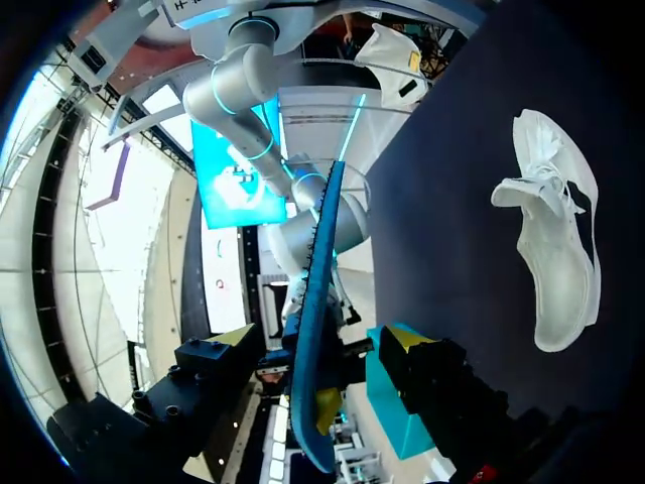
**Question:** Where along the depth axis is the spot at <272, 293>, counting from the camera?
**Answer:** around 275.9 in

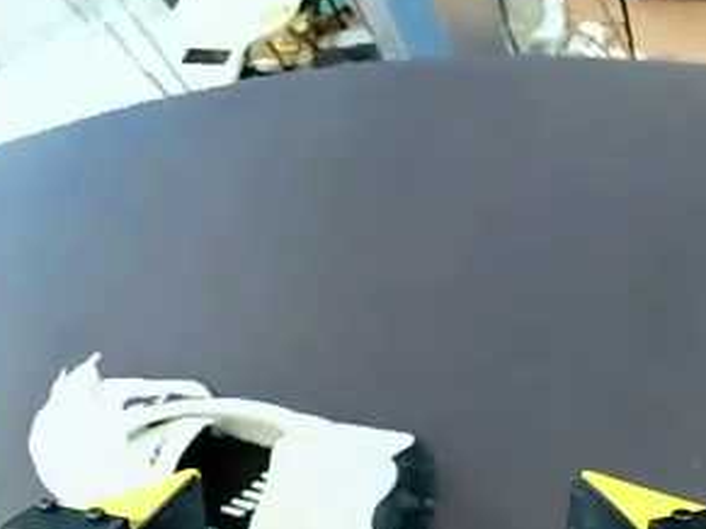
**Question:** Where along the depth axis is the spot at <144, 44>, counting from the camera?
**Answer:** around 57.0 in

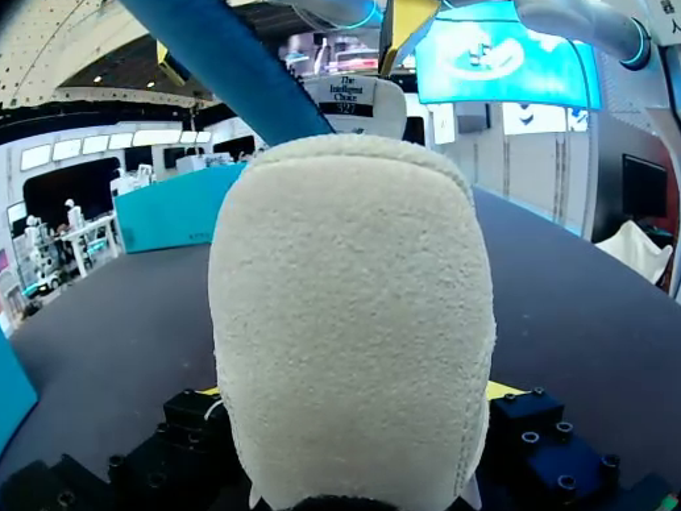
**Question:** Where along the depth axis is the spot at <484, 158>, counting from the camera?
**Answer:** around 177.5 in

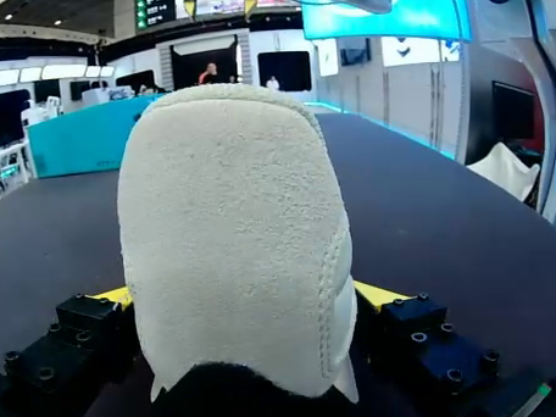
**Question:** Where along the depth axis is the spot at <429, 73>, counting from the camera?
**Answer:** around 116.1 in

